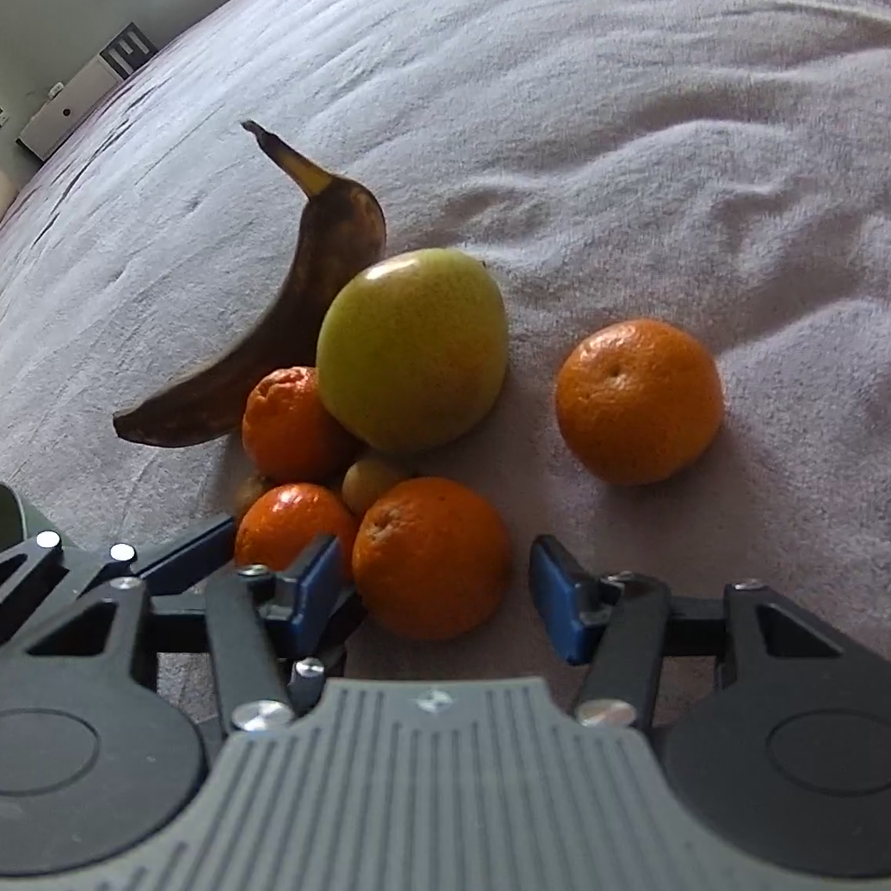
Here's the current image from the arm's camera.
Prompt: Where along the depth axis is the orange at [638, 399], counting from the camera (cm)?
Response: 14.4 cm

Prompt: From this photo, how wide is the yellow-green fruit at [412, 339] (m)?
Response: 0.062 m

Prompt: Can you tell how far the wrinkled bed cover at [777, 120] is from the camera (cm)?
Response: 19.6 cm

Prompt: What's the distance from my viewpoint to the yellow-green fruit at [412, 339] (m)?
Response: 0.171 m

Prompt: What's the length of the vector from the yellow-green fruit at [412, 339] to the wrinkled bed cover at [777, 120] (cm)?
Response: 18.5 cm

